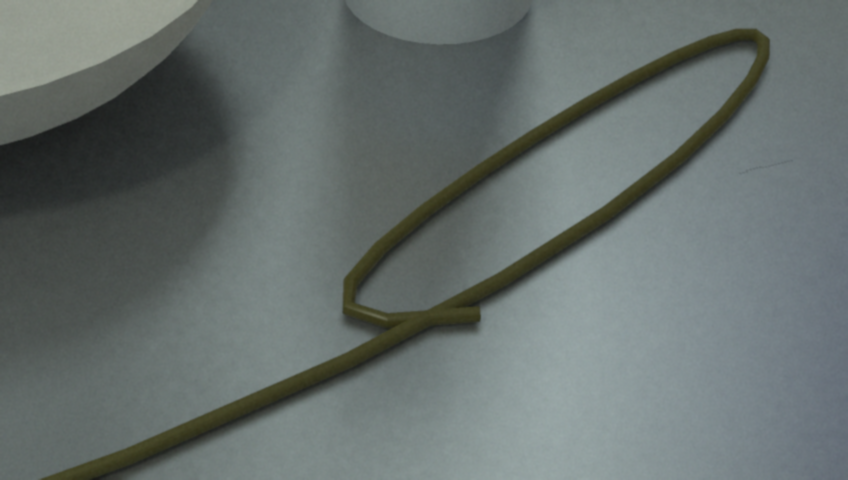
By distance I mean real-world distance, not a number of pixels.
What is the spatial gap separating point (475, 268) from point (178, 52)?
4.95 inches

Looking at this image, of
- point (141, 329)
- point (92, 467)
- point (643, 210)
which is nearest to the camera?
point (92, 467)

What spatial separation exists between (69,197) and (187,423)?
3.59 inches

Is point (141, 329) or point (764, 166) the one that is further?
point (764, 166)

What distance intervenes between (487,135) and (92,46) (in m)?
0.12

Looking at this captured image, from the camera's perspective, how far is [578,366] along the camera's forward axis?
37.5 cm

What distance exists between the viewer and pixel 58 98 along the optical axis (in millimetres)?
385

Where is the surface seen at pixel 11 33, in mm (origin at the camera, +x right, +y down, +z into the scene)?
(-122, -61, 464)

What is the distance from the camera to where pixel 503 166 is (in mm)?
431

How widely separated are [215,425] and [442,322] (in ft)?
0.20

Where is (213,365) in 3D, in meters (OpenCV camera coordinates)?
(-0.050, 0.030, 0.372)

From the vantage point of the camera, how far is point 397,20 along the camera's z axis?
471 millimetres

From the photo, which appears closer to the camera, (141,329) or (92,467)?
(92,467)

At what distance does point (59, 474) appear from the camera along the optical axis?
342 mm

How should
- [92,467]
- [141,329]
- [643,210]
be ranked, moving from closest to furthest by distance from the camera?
[92,467], [141,329], [643,210]

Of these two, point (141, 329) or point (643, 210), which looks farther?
point (643, 210)

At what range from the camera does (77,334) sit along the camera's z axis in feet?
1.24

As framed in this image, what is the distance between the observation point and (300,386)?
1.197ft

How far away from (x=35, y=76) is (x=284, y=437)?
152mm

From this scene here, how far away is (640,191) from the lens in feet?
1.38

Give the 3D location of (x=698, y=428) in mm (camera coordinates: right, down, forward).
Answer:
(63, 43, 362)

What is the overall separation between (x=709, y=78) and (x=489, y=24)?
68mm

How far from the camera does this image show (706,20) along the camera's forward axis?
0.49m
